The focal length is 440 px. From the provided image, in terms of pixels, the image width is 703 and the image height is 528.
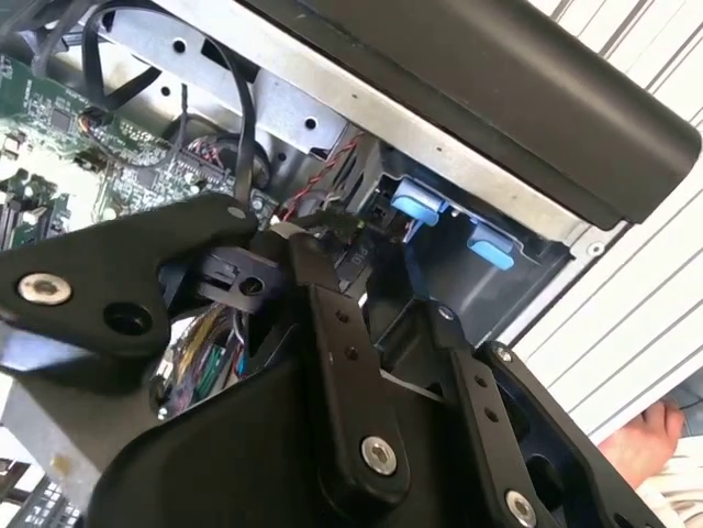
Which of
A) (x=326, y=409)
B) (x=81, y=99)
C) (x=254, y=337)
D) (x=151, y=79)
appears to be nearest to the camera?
(x=326, y=409)

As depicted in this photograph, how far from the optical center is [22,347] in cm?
6.0

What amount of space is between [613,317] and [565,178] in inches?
11.14

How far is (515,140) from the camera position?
12.1 cm

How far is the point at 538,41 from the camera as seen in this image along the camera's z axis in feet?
0.373

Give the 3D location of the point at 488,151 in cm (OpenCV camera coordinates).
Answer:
(3.9, -3.2, 12.4)

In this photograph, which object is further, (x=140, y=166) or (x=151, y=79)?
(x=140, y=166)

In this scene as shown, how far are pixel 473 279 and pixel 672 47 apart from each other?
20.2 centimetres

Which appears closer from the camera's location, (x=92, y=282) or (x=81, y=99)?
(x=92, y=282)

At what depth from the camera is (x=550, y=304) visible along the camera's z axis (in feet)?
0.496

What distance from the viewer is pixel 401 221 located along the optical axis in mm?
151

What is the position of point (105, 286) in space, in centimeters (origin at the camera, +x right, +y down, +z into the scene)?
(-4.0, 0.4, 7.0)

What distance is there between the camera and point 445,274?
223mm

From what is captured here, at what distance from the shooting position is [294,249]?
11.0 centimetres

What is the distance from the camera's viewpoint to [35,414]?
6.1 cm

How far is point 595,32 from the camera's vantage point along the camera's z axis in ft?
0.841

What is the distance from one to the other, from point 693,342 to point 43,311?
456 mm

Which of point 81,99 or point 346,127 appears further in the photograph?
point 81,99

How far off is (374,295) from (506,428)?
0.066 m

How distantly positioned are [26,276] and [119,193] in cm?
25.7

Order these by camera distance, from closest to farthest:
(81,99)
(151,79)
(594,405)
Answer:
(151,79), (81,99), (594,405)

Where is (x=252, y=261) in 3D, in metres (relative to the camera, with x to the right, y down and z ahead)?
(-0.022, 0.000, 0.099)

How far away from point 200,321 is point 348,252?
0.488ft
